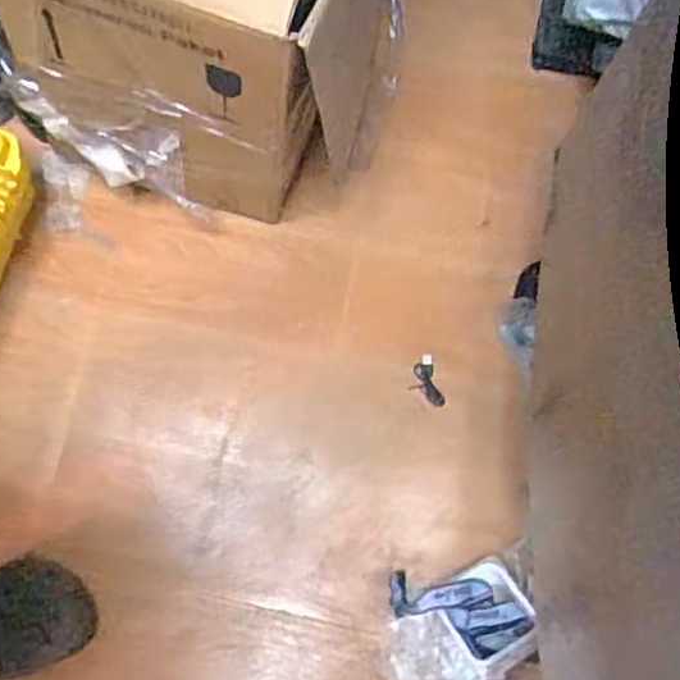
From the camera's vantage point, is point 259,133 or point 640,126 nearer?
point 259,133

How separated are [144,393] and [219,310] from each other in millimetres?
137

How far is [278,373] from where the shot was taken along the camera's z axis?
969 mm

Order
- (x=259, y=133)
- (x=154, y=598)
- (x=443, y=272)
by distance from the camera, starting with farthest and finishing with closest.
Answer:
1. (x=443, y=272)
2. (x=154, y=598)
3. (x=259, y=133)

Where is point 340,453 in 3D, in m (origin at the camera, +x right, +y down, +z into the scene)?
(-0.001, 0.135, 0.948)

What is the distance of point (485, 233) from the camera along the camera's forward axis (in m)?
0.978

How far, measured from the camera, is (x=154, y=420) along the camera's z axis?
3.055 feet

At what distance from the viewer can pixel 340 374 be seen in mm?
969

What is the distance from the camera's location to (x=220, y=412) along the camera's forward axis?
3.088 ft

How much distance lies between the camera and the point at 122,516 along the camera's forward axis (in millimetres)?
904

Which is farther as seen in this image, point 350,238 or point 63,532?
point 350,238

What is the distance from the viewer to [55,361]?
0.942 m

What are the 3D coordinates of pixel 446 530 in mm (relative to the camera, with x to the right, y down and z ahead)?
(117, 212, 904)

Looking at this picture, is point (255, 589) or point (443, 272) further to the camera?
point (443, 272)

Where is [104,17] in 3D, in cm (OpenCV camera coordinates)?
(-21.2, -29.1, 67.5)

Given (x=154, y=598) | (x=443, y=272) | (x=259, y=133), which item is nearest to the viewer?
(x=259, y=133)

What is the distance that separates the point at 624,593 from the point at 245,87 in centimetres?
62.8

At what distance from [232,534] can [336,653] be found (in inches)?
6.57

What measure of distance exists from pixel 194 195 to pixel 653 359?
1.833ft

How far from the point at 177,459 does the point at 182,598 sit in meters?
0.152

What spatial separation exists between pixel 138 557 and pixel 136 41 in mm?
559

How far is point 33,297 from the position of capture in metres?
0.956

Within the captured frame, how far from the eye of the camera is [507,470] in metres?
0.916
